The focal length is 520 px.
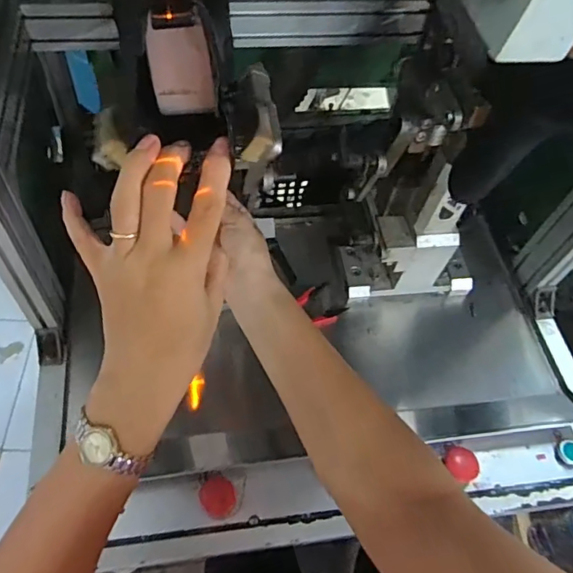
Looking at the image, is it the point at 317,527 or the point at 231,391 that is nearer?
the point at 317,527

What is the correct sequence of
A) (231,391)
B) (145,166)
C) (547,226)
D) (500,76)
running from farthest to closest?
(231,391) → (547,226) → (500,76) → (145,166)

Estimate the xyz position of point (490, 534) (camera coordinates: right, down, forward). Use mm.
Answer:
(135, 164, 367)

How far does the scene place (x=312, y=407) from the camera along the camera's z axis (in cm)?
43.3

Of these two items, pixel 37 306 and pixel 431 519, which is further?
pixel 37 306

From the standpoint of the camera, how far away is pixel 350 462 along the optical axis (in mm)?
416

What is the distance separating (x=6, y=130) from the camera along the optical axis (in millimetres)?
492

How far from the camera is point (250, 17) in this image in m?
0.639

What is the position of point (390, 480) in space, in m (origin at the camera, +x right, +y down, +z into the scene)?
(0.076, 0.143, 0.401)

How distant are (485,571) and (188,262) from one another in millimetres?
273

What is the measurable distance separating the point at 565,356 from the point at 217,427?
0.537 meters

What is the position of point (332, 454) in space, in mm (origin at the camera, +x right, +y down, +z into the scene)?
(36, 132, 423)

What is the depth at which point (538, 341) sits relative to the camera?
75.0 centimetres

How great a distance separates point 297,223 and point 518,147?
37.3cm

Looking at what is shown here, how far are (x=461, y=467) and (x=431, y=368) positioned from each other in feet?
0.540

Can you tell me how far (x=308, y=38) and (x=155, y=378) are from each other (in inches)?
21.09

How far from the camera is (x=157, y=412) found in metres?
0.311

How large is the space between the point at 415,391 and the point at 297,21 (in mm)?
537

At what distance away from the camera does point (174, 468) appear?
875 millimetres

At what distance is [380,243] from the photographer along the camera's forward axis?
65.5 centimetres

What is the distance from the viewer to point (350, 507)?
0.413 metres

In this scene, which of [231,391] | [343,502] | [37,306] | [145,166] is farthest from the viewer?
[231,391]

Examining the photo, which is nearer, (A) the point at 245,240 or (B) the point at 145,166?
(B) the point at 145,166
